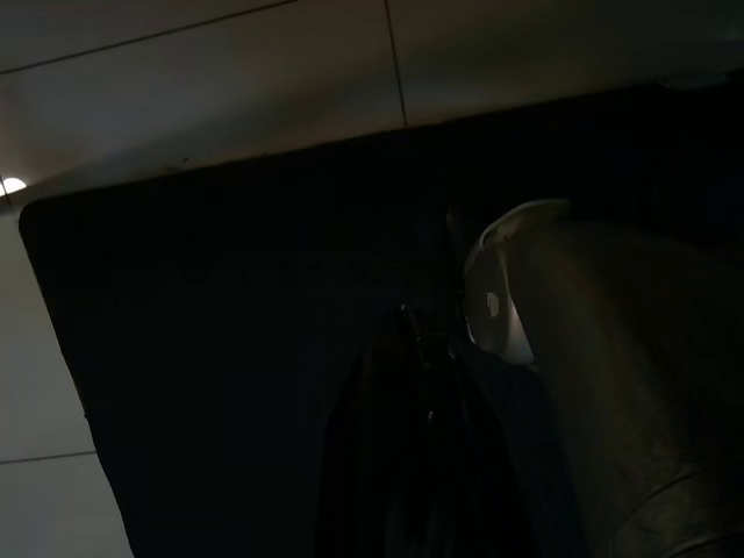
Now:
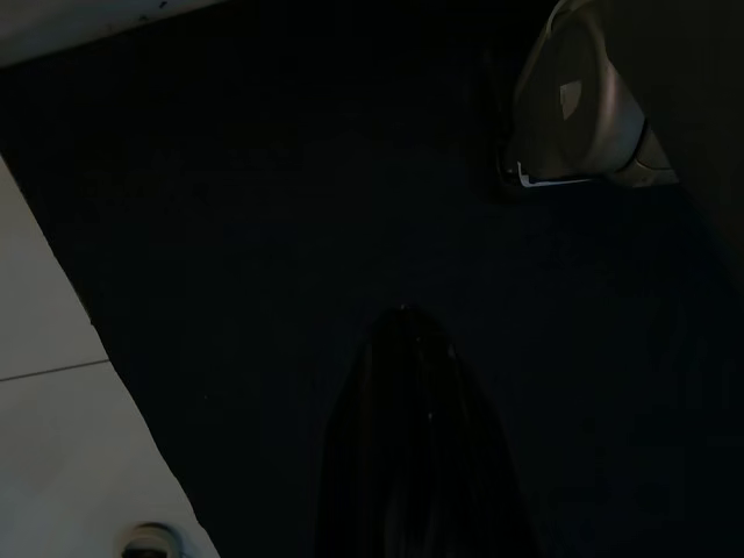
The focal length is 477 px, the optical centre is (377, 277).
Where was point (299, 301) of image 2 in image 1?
[275, 413]
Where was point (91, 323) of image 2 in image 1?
[84, 416]
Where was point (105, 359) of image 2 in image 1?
[92, 451]
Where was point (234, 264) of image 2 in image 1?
[220, 374]
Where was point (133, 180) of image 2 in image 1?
[141, 295]
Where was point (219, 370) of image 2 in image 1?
[195, 470]
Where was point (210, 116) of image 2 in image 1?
[214, 248]
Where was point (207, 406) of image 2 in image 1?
[180, 504]
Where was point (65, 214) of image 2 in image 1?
[78, 318]
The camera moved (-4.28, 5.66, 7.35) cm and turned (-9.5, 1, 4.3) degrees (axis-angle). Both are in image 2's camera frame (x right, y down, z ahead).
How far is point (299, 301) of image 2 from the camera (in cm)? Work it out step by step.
Match in image 1: (275, 413)
Lens distortion: small
Corrected for the turn = (275, 413) rotated by (9.5, -1, -4.3) degrees = (277, 338)
Shift in y = 338 − 301 = 37 px
Pixels from centre = 338 − 277 = 61 px
Depth = (focal length × move down − pixels from centre × move ahead) / shift = (477 × 5.66 − 61 × 7.35) / 37 = (2699.82 − 448.35) / 37 = 2251.47 / 37 = 60.9 cm
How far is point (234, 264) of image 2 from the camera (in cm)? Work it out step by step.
Match in image 1: (220, 374)
Lens distortion: small
Corrected for the turn = (220, 374) rotated by (9.5, -1, -4.3) degrees = (219, 306)
Shift in y = 306 − 264 = 42 px
Pixels from centre = 306 − 277 = 29 px
Depth = (focal length × move down − pixels from centre × move ahead) / shift = (477 × 5.66 − 29 × 7.35) / 42 = (2699.82 − 213.15) / 42 = 2486.67 / 42 = 59.2 cm
